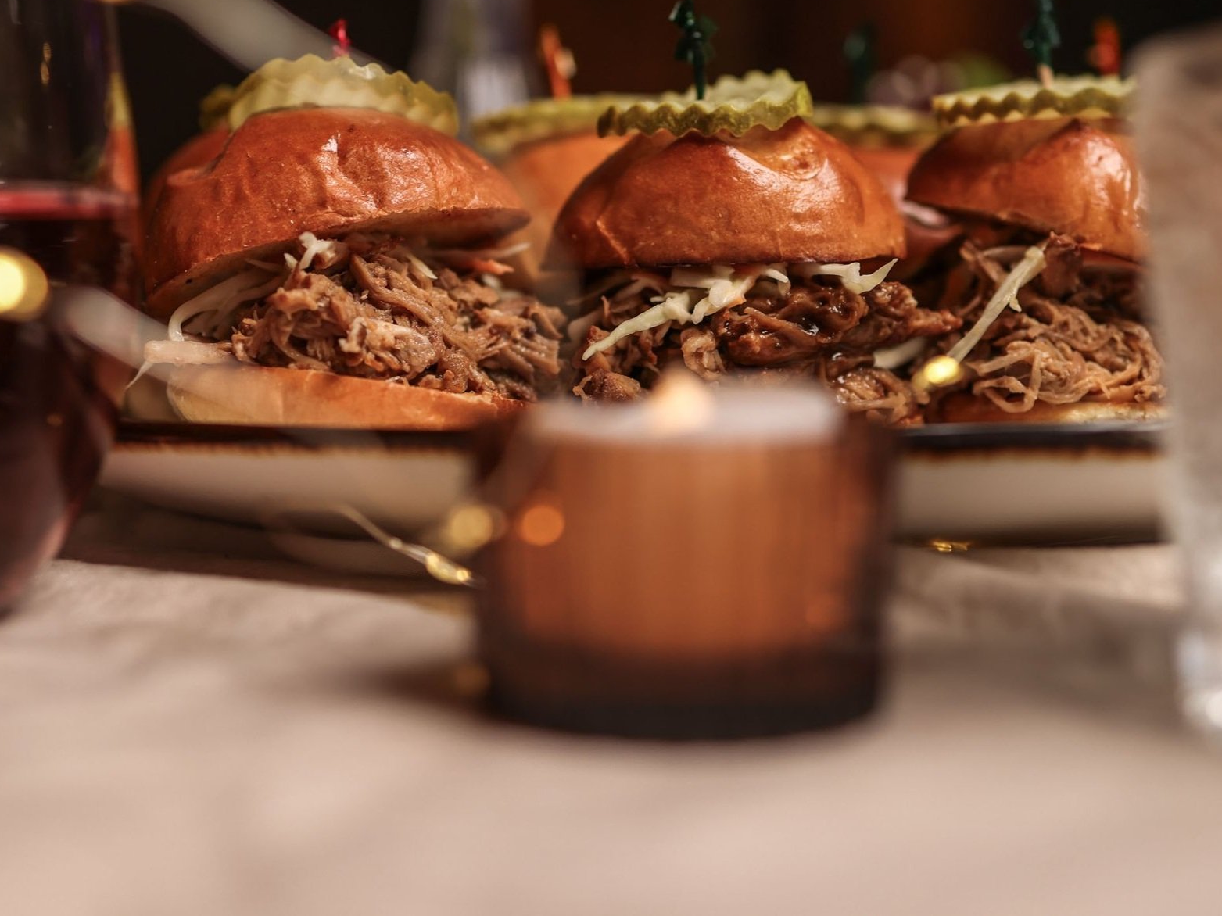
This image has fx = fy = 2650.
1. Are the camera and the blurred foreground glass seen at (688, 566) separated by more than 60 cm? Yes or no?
No
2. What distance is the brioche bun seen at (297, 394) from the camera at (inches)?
The brioche bun seen at (297, 394) sits about 21.7 in away.
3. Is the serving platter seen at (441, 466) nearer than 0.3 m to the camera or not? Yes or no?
No
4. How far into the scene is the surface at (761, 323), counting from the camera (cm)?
Close to 56.5 cm.
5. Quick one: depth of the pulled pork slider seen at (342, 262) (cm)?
It's roughly 56.5 cm from the lens.
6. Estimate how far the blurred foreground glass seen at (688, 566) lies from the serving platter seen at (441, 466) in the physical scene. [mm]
Around 98 mm.
